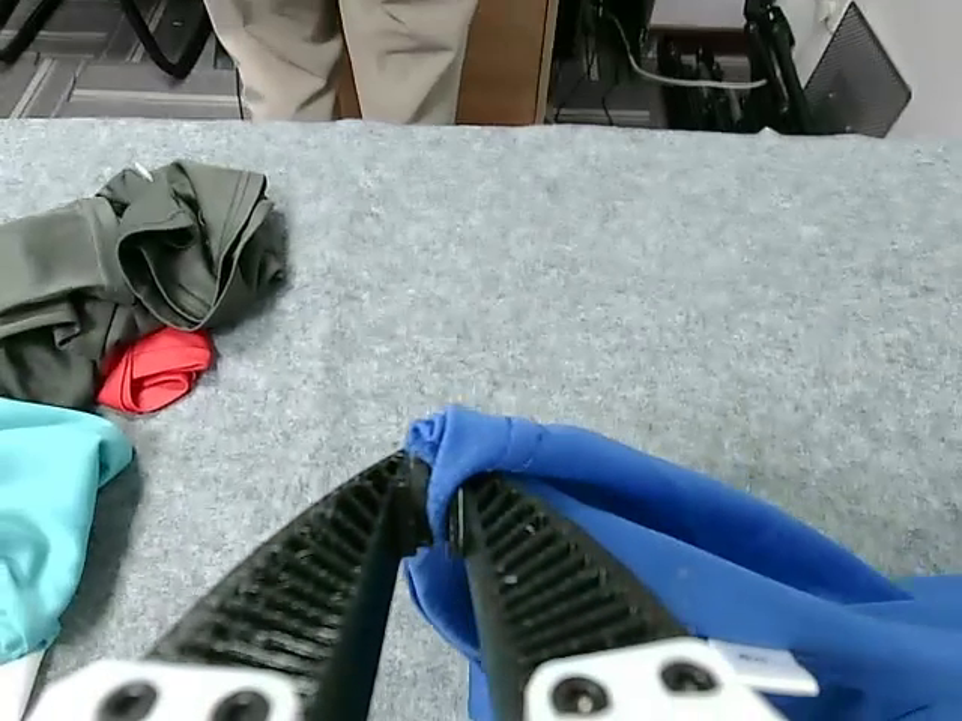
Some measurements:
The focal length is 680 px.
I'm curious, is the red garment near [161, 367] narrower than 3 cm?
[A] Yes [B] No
B
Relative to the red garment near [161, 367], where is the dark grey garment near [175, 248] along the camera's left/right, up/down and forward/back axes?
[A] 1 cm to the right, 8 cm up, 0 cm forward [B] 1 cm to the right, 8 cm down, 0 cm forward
A
